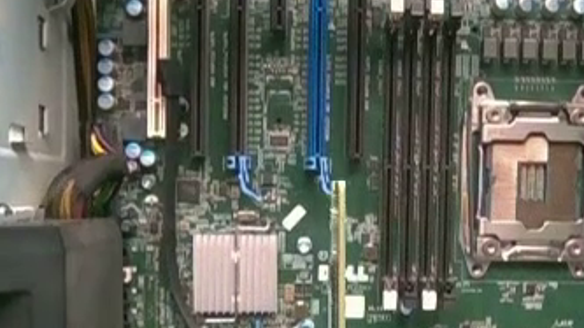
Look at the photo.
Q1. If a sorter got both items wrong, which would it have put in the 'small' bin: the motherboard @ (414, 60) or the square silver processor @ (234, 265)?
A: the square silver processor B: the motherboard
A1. B

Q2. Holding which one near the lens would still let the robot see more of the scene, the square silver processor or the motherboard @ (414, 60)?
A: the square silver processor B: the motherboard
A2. A

